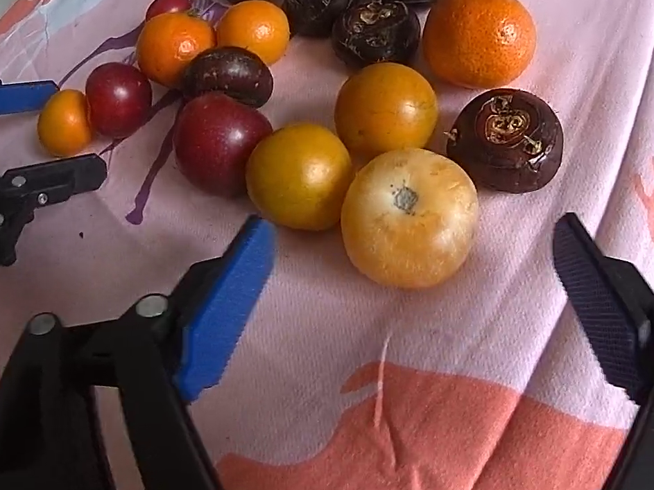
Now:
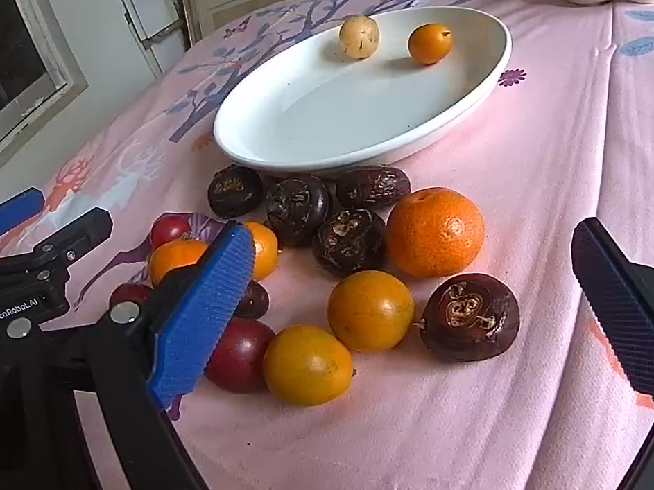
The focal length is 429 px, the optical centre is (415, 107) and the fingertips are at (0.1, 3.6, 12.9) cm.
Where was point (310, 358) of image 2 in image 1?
[306, 167]
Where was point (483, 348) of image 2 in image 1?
[522, 177]
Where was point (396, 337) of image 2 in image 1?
[420, 145]
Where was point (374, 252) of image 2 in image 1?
[405, 47]
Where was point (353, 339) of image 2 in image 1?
[365, 140]
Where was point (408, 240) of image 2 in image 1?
[455, 31]
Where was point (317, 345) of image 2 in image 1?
[317, 151]
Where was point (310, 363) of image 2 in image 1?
[304, 172]
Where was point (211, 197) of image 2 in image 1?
out of view
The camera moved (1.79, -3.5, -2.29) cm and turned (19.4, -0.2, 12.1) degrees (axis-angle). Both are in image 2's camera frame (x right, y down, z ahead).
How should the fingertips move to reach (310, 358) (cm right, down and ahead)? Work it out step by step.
In image 1: (306, 167)
Lens distortion: too large to triangulate
Depth: about 14.4 cm
Right of the camera: about -4.1 cm
Down from the camera: about 9.9 cm
From the fingertips = (right, down, depth) - fingertips = (-4.1, 9.9, 14.4) - (0.1, 3.6, 12.9) = (-4.2, 6.3, 1.5) cm
Between the fingers? no
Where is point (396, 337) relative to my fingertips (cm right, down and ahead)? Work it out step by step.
In image 1: (420, 145)
Lens distortion: large, but it has little effect on this depth
Without the rotation = (420, 145) rotated by (-19.4, 0.2, -12.1) degrees = (447, 299)
Disparity in x = 447 - 396 = 51 px
Pixels from centre = 447 - 415 = 32 px
Depth = (focal length * move right - pixels from centre * move ahead) / disparity = (429 * 1.79 - 32 * (-2.29)) / 51 = (767.91 - (-73.28)) / 51 = 841.19 / 51 = 16.5 cm
Right of the camera: about -0.8 cm
Down from the camera: about 9.9 cm
From the fingertips = (right, down, depth) - fingertips = (-0.8, 9.9, 16.5) - (0.1, 3.6, 12.9) = (-0.9, 6.3, 3.6) cm
Between the fingers? no
